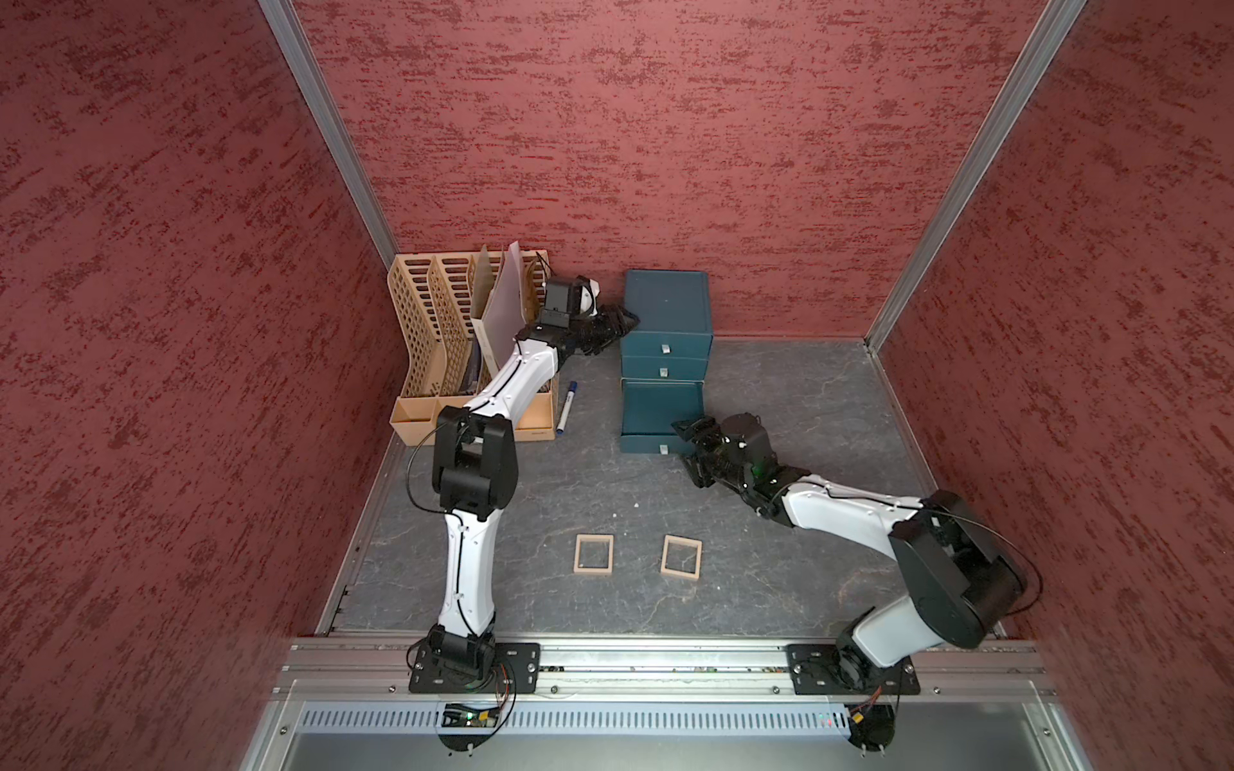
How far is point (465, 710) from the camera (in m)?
0.738
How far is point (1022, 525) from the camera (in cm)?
80.4
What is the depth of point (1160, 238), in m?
0.596
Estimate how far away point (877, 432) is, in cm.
105.9
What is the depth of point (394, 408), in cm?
97.2
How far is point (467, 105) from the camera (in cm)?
82.7
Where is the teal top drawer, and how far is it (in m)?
(693, 345), 0.962 m
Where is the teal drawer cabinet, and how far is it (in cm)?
(671, 339), 96.3 cm
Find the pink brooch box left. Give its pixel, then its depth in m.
(592, 553), 0.880 m
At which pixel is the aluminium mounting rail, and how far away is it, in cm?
(576, 672), 76.8 cm
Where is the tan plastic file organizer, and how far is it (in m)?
(432, 292), 0.991 m
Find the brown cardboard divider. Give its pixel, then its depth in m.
(481, 265), 0.995 m
